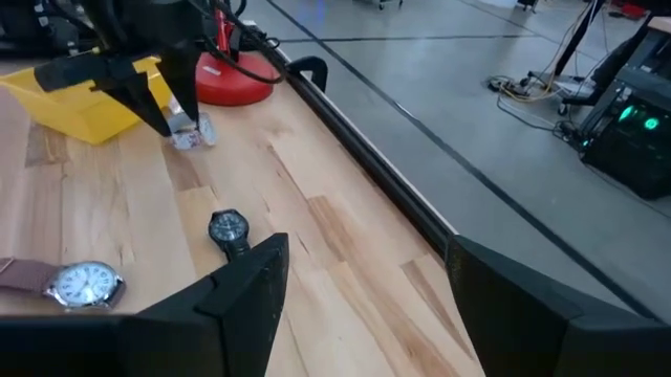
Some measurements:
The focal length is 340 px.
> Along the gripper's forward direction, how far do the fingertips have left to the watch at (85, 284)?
about 120mm
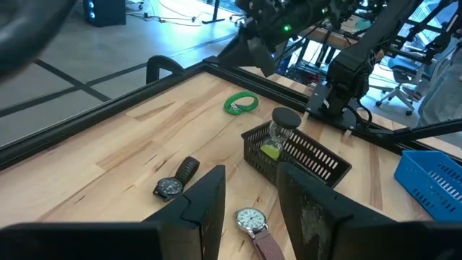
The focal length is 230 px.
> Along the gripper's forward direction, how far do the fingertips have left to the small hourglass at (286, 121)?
about 240mm
